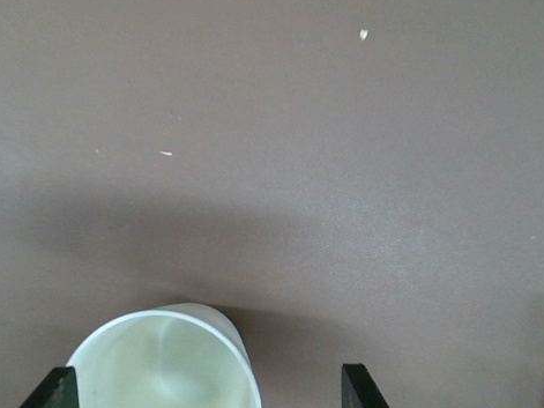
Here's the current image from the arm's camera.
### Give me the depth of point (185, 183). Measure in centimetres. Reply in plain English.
The distance between the lens and point (185, 183) is 24.3 cm.

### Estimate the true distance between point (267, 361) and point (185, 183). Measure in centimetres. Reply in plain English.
Between point (267, 361) and point (185, 183), the distance is 10.6 cm.

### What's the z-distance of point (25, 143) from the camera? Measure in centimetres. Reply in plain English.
From the viewpoint of this photo, point (25, 143) is 24.2 cm away.

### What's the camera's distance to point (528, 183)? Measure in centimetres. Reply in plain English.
In camera coordinates, point (528, 183) has a depth of 24.7 cm.

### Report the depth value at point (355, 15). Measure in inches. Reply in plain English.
The camera is separated from point (355, 15) by 9.8 in.

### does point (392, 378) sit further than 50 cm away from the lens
No

